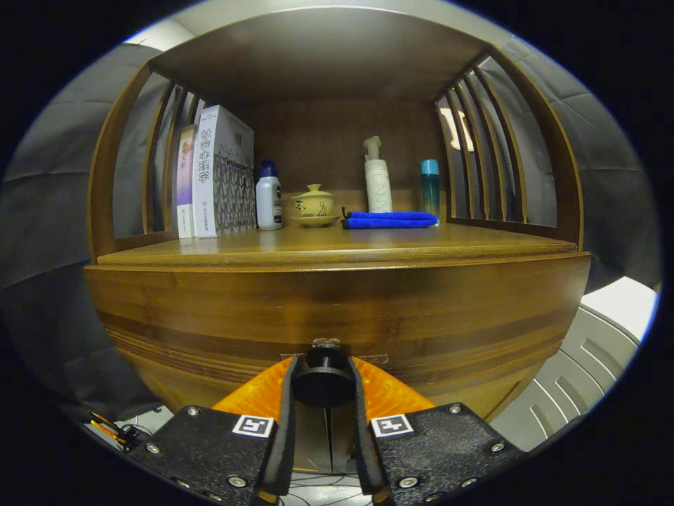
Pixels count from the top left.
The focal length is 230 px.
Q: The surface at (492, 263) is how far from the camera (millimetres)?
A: 150mm.
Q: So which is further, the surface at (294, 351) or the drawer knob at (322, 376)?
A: The surface at (294, 351).
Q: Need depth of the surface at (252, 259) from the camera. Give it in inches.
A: 6.1in.
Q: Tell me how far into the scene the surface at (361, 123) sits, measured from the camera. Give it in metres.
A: 0.464m.
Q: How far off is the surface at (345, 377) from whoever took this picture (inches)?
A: 4.7in.
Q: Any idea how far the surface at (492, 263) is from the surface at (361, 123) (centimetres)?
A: 48.2cm.
